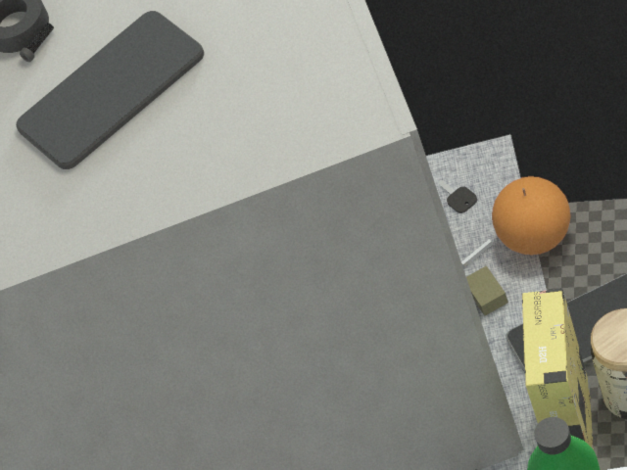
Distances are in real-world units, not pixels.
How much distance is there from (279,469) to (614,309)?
0.385 metres

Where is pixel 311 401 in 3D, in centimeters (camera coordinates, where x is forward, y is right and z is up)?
(215.6, -0.2, -14.8)

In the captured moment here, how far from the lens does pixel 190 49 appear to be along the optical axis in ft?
6.589

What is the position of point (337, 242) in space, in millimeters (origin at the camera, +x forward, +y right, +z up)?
(1992, 20, -6)

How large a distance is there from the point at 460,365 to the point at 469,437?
0.119 m

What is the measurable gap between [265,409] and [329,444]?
0.315ft

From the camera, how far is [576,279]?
2418 mm

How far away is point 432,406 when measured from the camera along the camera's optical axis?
7.265 ft

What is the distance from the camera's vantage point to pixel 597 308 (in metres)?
2.381

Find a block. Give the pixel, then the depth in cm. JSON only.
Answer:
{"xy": [486, 291], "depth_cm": 241.1}

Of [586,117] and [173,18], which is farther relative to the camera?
[586,117]

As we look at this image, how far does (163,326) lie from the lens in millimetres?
2014

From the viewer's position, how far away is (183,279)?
1974mm

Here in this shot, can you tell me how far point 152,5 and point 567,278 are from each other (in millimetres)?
582

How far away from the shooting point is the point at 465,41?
2.730 meters

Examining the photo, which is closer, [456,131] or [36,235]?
[36,235]

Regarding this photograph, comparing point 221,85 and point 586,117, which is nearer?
point 221,85

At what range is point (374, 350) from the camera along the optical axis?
2122mm
